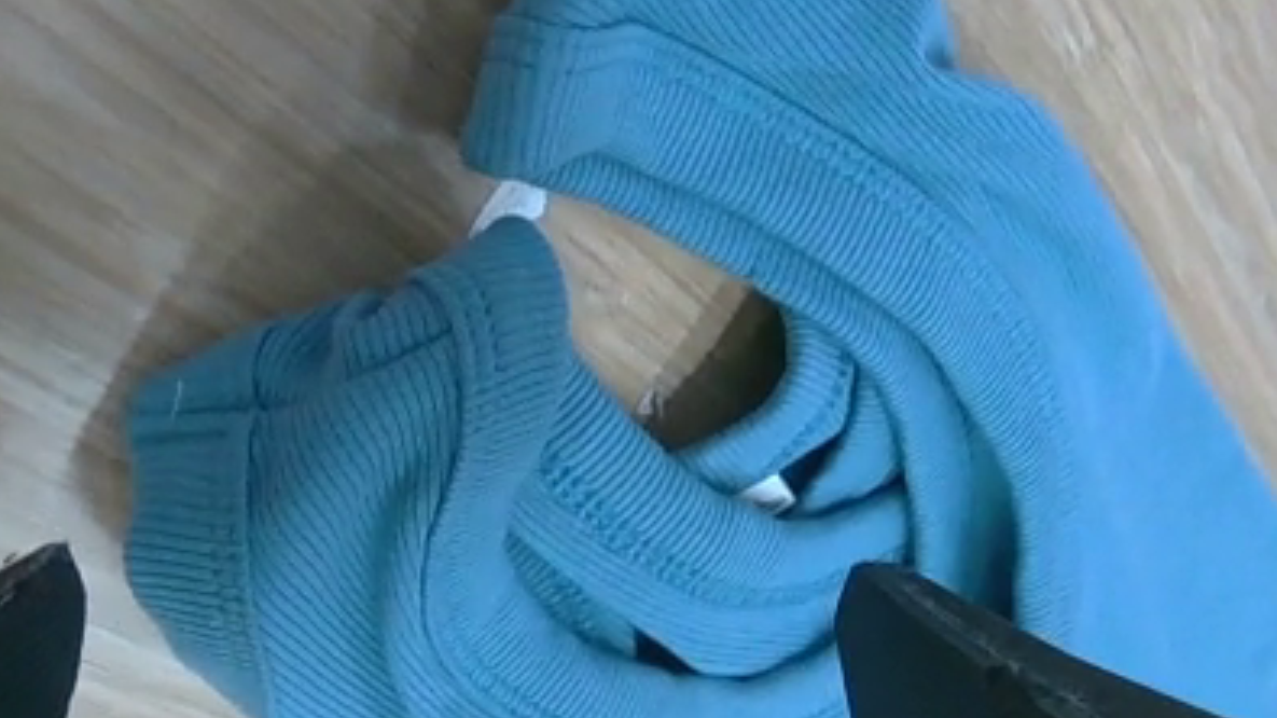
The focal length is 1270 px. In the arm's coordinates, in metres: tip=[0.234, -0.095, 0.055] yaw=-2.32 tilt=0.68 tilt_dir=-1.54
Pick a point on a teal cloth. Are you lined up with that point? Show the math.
Teal cloth: at (412, 538)
Spot straight below the gripper: (392, 516)
Gap right in the image: about 0.003 m
Gap up in the image: about -0.004 m
Image right, in the arm's axes = (cos(yaw), sin(yaw)) = (cos(-2.32), sin(-2.32)) = (-0.681, -0.732)
Image up, in the arm's axes = (-sin(yaw), cos(yaw)) = (0.732, -0.681)
Move = gap right * image right + gap up * image up = 0.003 * (-0.681, -0.732) + (-0.004) * (0.732, -0.681) = (-0.005, 0.001) m
Target = tip + move = (0.234, -0.095) + (-0.005, 0.001) = (0.229, -0.094) m
Length of the move = sqrt((-0.005)^2 + 0.001^2) = 0.005 m
Lined up (within 0.02 m)? 0.005 < 0.02, so yes
